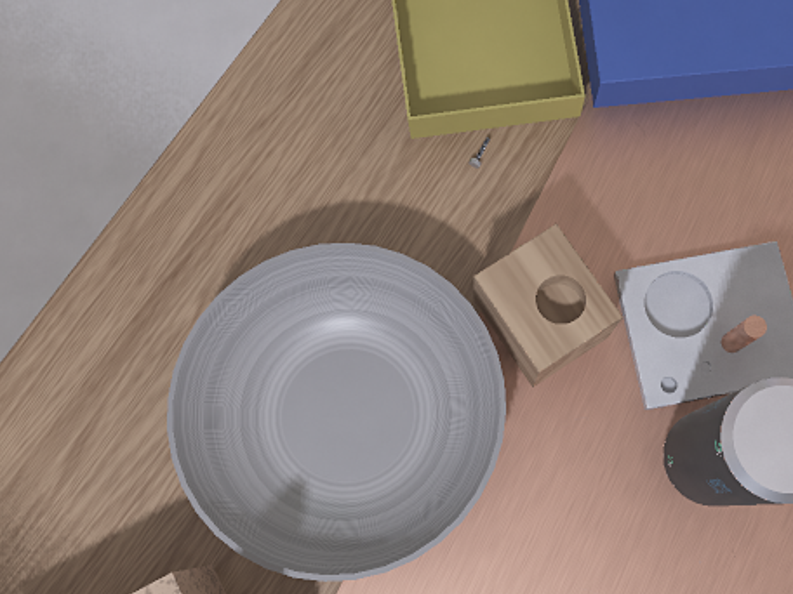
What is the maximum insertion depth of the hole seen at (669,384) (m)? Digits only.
0.006
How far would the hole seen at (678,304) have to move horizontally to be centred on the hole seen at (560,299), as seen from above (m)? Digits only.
0.072
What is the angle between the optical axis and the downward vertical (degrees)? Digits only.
14
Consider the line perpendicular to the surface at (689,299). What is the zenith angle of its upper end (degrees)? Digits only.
0
